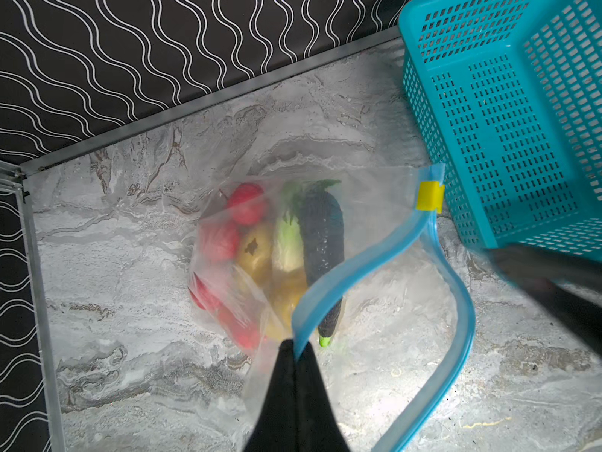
<question>Which sits further from the lens, the spot at pixel (430, 211) or the spot at pixel (329, 83)?</question>
<answer>spot at pixel (329, 83)</answer>
<question>Check: the spot at pixel (130, 26) nearer than 20 cm to camera?</question>
<answer>no</answer>
<question>is the spot at pixel (488, 238) closer than 10 cm to the camera</question>
<answer>no</answer>
<question>what depth is the spot at pixel (148, 326) at
Measure in cm. A rough figure will do. Digits only.</question>
<answer>38</answer>
<question>How much distance lies between the spot at pixel (200, 110) and the spot at pixel (586, 90), point to point (cm)? A rough figure will do. Digits only.</question>
<answer>58</answer>
<question>Let me know the depth of the spot at pixel (200, 110). Measure in cm. A rough figure will do. Digits only.</question>
<answer>43</answer>
<question>The spot at pixel (586, 90): less than 60 cm from camera?</question>
<answer>yes</answer>
